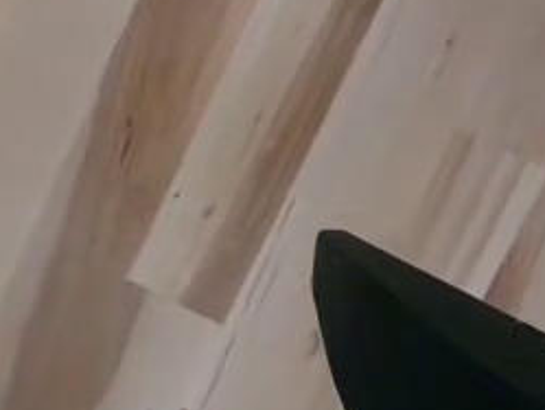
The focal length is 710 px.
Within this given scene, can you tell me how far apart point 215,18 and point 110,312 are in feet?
0.42

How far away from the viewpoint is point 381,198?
0.29 meters

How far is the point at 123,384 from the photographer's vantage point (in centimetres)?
29.7

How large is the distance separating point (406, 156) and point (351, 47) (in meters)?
0.05

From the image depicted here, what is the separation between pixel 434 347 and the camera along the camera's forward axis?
81 mm

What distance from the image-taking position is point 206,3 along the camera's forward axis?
274mm

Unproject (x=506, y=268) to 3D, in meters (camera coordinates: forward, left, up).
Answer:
(0.305, -0.089, -0.024)

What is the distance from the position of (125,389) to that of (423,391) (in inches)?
9.26

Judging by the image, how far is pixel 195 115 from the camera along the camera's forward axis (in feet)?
0.92

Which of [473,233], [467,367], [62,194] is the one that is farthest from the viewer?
[473,233]

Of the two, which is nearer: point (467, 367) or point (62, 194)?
point (467, 367)

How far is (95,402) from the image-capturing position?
0.976ft

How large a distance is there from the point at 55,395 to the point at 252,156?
0.13 m

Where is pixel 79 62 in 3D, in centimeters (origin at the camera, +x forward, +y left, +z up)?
(27.2, 7.7, 5.7)

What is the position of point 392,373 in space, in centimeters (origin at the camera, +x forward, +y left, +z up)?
(8.9, -1.3, -1.9)

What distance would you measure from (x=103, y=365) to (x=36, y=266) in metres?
0.05

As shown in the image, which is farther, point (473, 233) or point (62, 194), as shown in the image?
point (473, 233)

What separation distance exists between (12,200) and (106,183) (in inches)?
1.57

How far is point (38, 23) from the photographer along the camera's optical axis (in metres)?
0.27

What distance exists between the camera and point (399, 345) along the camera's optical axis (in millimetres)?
87

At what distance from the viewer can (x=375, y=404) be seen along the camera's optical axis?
0.09 meters

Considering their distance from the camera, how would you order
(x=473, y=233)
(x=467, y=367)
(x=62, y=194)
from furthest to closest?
(x=473, y=233)
(x=62, y=194)
(x=467, y=367)
